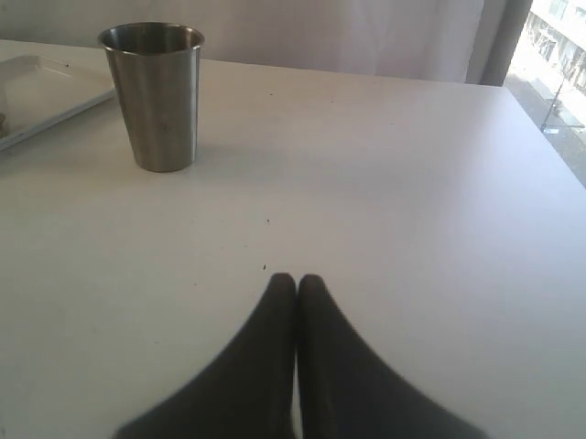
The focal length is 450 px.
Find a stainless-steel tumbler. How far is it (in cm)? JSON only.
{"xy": [153, 57], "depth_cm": 37.0}
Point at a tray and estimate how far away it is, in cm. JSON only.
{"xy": [43, 91], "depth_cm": 59.4}
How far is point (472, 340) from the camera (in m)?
0.31
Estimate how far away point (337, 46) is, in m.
0.72
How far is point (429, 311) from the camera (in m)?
0.33
